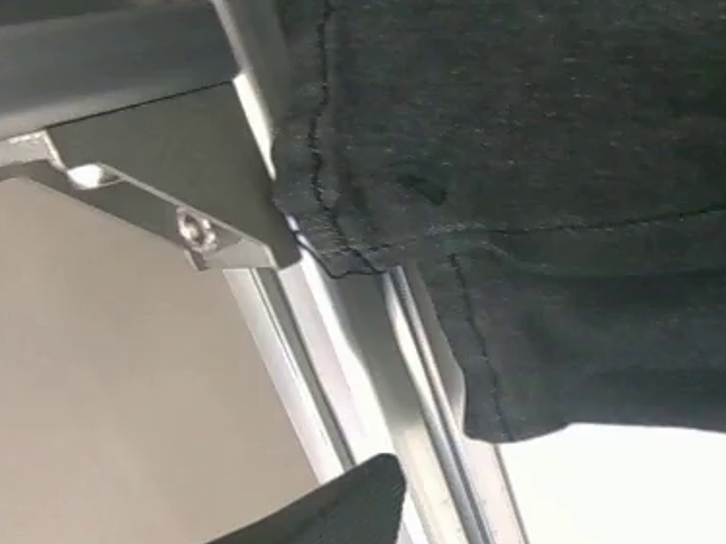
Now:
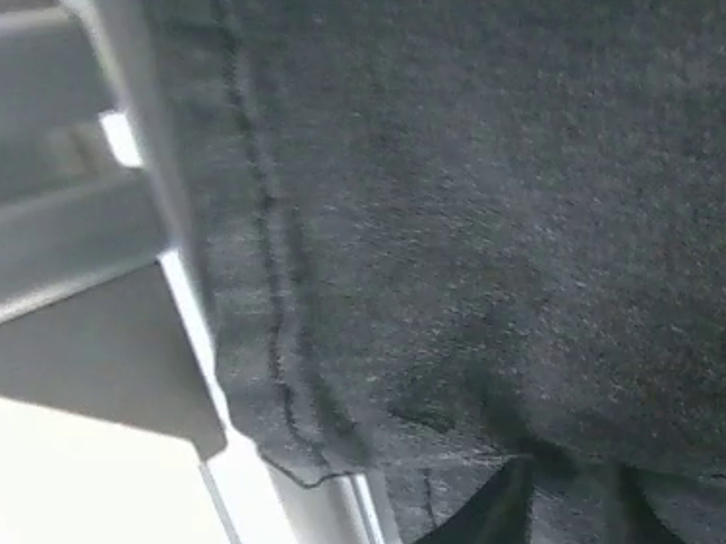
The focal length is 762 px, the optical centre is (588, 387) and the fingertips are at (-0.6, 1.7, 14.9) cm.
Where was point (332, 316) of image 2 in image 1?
[361, 99]
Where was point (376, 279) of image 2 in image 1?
[398, 67]
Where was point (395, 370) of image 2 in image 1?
[406, 144]
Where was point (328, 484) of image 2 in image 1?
[372, 285]
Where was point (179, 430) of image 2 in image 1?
[257, 234]
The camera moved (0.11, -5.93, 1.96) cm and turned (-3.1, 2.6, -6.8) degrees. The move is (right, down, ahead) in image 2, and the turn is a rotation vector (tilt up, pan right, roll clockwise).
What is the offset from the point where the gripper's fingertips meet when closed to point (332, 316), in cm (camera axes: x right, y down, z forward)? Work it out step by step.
Same point in image 1: (361, 99)
Lens distortion: small
With the camera's turn undone = (361, 99) rotated by (3.1, -2.6, 6.8) degrees = (357, 18)
Shift in y = 18 − 316 = -298 px
Pixels from centre = 18 − 387 = -369 px
Depth = (focal length × move down − pixels from centre × move ahead) / shift = (762 × (-5.93) − (-369) × 1.96) / (-298) = (-4518.66 − (-723.24)) / (-298) = -3795.42 / (-298) = 12.7 cm
Right of the camera = (x − centre x) × depth / focal length = (332 − 588) × 12.7 / 762 = -4.3 cm
Down from the camera = (y − centre y) × depth / focal length = (316 − 387) × 12.7 / 762 = -1.2 cm
From the fingertips = (right, down, depth) − fingertips = (-4.3, -1.2, 12.7) − (-0.6, 1.7, 14.9) = (-3.7, -2.9, -2.2) cm
If I closed now, would that point be between the fingertips? no
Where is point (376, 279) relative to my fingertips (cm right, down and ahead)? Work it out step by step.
Same point in image 1: (398, 67)
Lens distortion: small
With the camera's turn undone = (398, 67) rotated by (3.1, -2.6, 6.8) degrees = (399, -10)
Shift in y = -10 − 279 = -289 px
Pixels from centre = -10 − 387 = -397 px
Depth = (focal length × move down − pixels from centre × move ahead) / shift = (762 × (-5.93) − (-397) × 1.96) / (-289) = (-4518.66 − (-778.12)) / (-289) = -3740.54 / (-289) = 12.9 cm
Right of the camera = (x − centre x) × depth / focal length = (376 − 588) × 12.9 / 762 = -3.6 cm
Down from the camera = (y − centre y) × depth / focal length = (279 − 387) × 12.9 / 762 = -1.8 cm
From the fingertips = (right, down, depth) − fingertips = (-3.6, -1.8, 12.9) − (-0.6, 1.7, 14.9) = (-3.0, -3.5, -2.0) cm
If I closed now, would that point be between the fingertips? no
